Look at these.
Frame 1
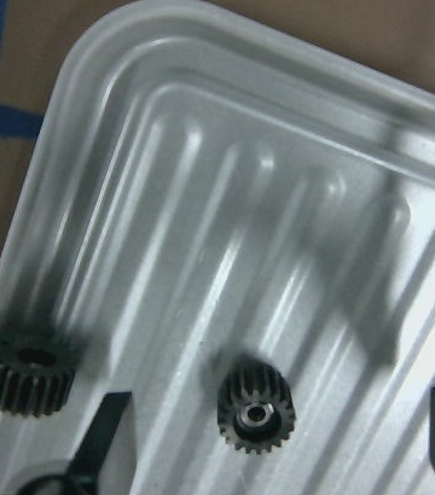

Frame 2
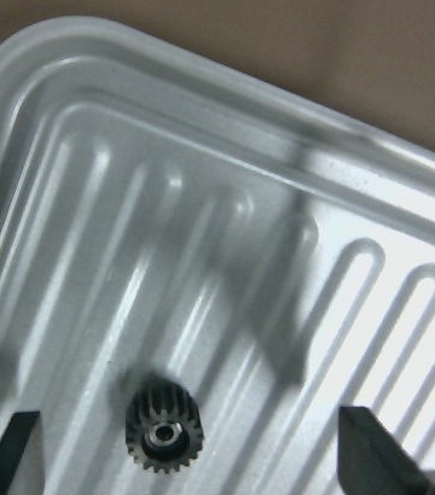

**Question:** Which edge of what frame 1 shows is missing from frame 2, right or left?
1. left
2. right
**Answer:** 1. left

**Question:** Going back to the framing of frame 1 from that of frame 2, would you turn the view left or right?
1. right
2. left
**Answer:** 2. left

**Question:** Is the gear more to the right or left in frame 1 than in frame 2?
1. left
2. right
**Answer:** 2. right

